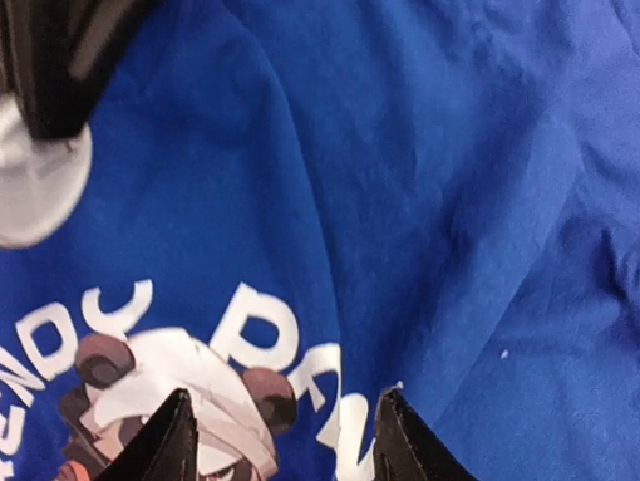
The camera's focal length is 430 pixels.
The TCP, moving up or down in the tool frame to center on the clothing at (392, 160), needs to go 3.3 cm up.
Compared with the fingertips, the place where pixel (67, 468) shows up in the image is lower.
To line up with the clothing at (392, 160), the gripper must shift right.
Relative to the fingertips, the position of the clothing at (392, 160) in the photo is higher.
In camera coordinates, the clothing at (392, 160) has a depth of 15.1 cm.
